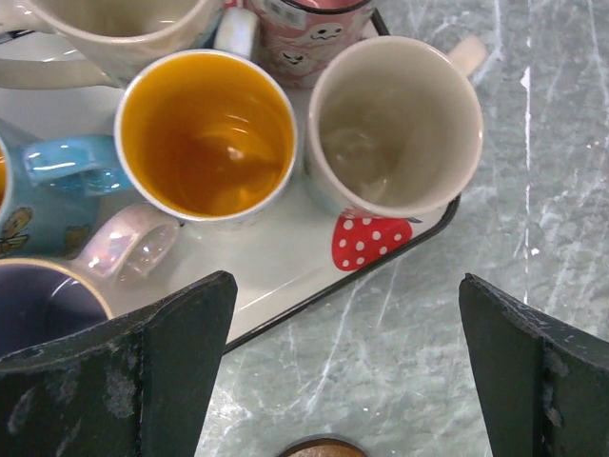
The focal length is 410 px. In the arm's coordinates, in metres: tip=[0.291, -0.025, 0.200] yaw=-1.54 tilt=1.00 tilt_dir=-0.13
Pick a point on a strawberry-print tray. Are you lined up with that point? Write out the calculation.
Strawberry-print tray: at (293, 256)
Going straight down, the gripper lands at: (297, 274)
Gap right in the image ≈ -0.004 m
Gap up in the image ≈ 0.013 m
Image right, in the arm's axes = (cos(yaw), sin(yaw)) = (cos(-1.54), sin(-1.54)) = (0.031, -1.000)
Image up, in the arm's axes = (-sin(yaw), cos(yaw)) = (1.000, 0.031)
Move = gap right * image right + gap up * image up = -0.004 * (0.031, -1.000) + 0.013 * (1.000, 0.031) = (0.013, 0.004) m
New position = tip + move = (0.291, -0.025) + (0.013, 0.004) = (0.304, -0.021) m
Distance to move = sqrt(0.013^2 + 0.004^2) = 0.014 m
Lined up (within 0.02 m)? 0.014 < 0.02, so yes
